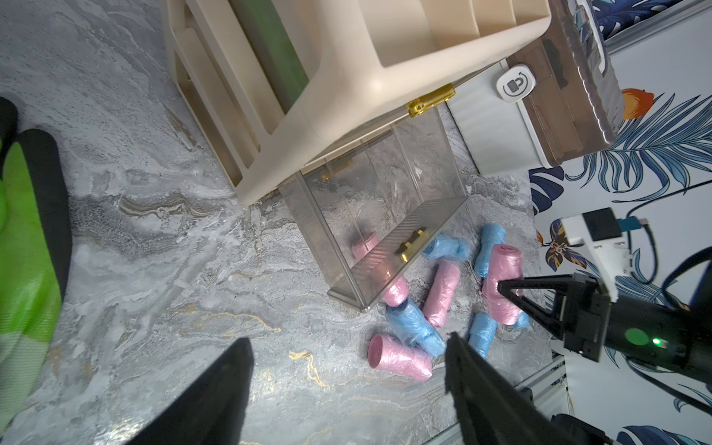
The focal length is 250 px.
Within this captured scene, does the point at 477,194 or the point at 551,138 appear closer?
the point at 551,138

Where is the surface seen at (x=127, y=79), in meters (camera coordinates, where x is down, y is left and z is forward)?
(-0.136, 0.232, 0.242)

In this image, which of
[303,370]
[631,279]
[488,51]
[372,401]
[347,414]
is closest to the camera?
[488,51]

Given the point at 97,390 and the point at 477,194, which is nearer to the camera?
the point at 97,390

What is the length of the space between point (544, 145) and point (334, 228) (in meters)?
0.40

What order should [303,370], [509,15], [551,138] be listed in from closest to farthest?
1. [509,15]
2. [303,370]
3. [551,138]

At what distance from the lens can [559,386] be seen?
674 millimetres

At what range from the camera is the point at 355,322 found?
0.36 metres

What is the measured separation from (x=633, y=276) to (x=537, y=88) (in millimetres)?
512

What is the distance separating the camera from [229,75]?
139mm

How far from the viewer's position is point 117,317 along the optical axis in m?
0.23

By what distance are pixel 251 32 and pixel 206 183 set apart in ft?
0.61

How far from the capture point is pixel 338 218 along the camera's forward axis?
360 mm

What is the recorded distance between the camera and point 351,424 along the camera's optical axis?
345 millimetres

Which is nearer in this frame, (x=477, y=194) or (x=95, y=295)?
(x=95, y=295)

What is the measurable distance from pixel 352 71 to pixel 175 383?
312mm

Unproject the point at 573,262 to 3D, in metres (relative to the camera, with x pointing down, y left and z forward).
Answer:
(0.098, -0.589, 0.694)

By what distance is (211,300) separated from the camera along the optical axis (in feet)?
0.88

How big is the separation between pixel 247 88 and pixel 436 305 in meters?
0.39

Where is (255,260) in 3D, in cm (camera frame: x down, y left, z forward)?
(4.1, 11.9, 29.6)

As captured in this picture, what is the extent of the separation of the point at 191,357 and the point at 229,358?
0.23 metres

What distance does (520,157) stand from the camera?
0.48m

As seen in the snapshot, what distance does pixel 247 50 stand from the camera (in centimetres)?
13.8
